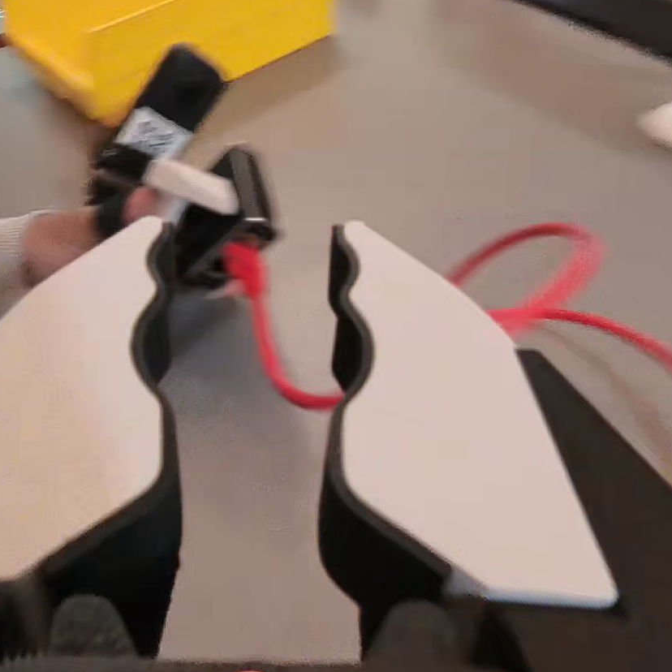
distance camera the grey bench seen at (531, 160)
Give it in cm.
50.5cm.

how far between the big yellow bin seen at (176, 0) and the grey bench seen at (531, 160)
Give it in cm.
32.0cm.

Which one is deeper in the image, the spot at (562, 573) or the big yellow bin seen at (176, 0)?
The big yellow bin seen at (176, 0).

